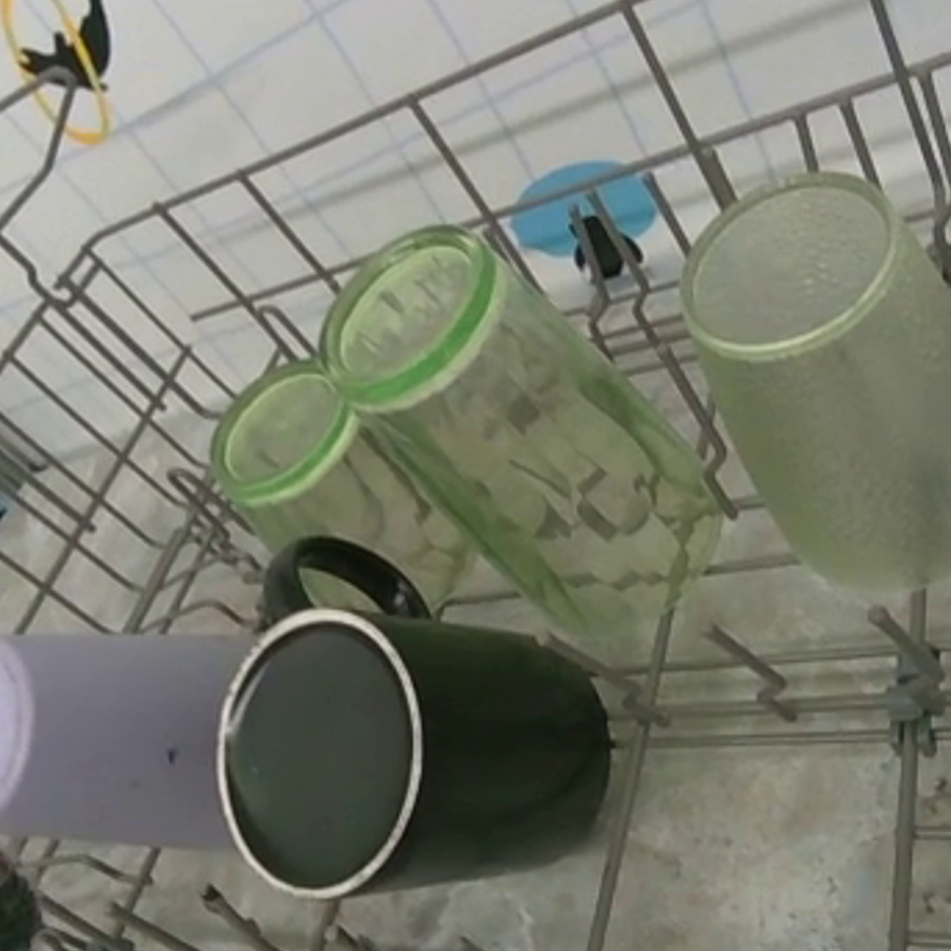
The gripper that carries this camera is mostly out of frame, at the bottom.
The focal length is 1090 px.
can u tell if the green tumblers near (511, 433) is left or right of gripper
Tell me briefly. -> Looks like left.
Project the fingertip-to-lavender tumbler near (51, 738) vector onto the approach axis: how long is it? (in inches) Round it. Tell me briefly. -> 8in or so.
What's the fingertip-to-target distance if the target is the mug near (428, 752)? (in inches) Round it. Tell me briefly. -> Looks like 8in.
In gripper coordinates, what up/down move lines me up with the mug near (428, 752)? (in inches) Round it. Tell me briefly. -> Move the gripper 4in down.
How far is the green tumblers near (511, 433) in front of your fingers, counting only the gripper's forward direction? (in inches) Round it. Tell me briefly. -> About 9in.
